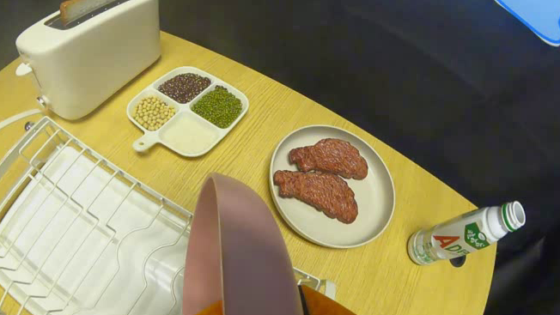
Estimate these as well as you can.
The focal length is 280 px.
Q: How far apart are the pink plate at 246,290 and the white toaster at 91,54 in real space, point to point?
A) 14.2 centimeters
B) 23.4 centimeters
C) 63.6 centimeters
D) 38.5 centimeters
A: D
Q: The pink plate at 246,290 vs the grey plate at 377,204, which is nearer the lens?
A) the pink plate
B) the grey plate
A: A
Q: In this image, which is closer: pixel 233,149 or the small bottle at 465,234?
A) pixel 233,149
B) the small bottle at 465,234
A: B
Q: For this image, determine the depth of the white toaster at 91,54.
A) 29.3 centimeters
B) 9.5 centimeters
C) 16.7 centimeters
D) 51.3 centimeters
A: A
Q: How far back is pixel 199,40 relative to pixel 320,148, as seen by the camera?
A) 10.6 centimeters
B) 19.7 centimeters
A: A
